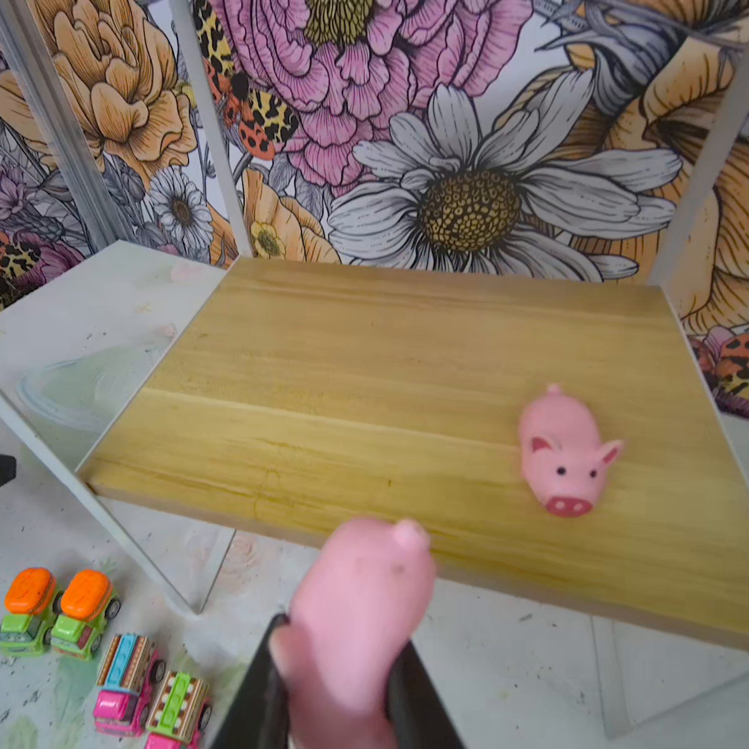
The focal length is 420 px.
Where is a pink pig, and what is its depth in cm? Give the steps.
Position in the image: (568, 459)
Edge pixels: (530, 486), (595, 422)
Size in the image = sqrt((595 - 530)^2 + (486 - 422)^2) = 91 px
Physical size: about 3.4 cm
Depth = focal length * physical size / size in the image = 420 * 3.4 / 91 = 15.7 cm
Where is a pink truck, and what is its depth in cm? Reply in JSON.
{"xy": [131, 669], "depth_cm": 26.3}
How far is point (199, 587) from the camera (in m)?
0.33
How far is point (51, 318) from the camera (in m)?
0.59
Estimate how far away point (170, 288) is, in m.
0.62
